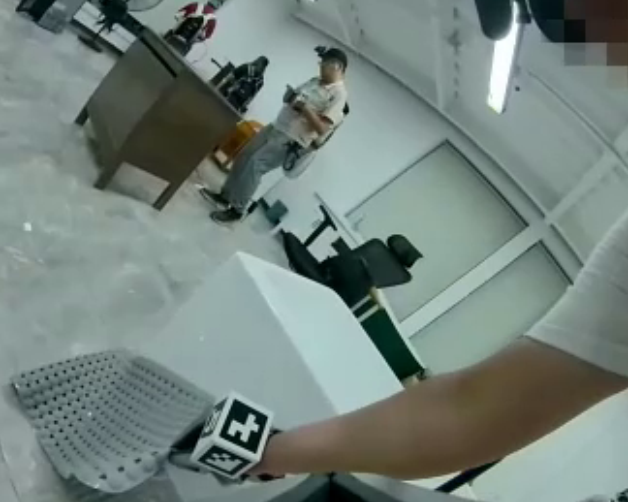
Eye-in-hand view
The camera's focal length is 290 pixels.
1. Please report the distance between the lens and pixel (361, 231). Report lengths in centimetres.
383.4
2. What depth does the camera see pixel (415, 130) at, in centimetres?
389.7
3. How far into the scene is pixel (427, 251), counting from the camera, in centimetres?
346.0
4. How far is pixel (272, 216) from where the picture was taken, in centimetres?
414.6
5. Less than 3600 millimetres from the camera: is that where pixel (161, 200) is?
yep
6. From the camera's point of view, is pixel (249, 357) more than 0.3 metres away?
yep
